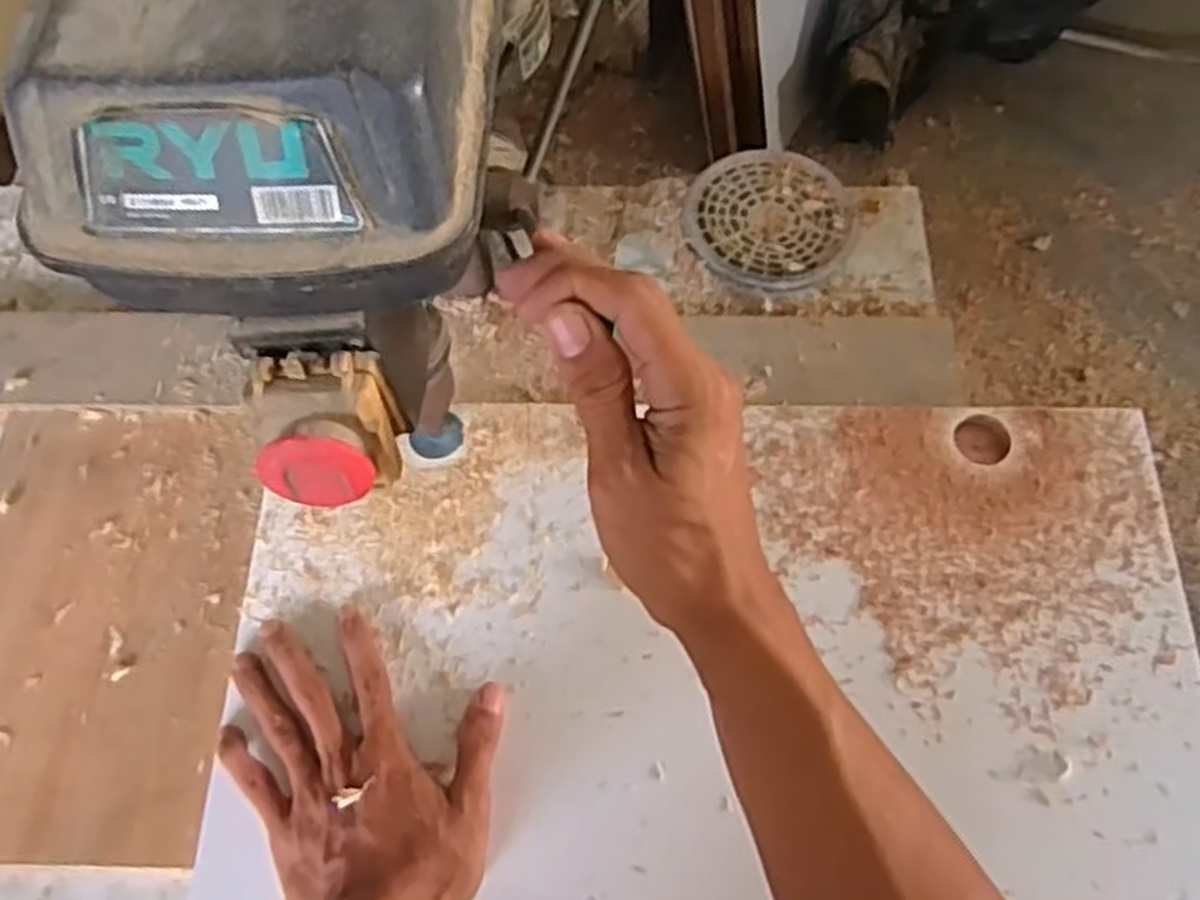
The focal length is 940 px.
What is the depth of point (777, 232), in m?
0.686
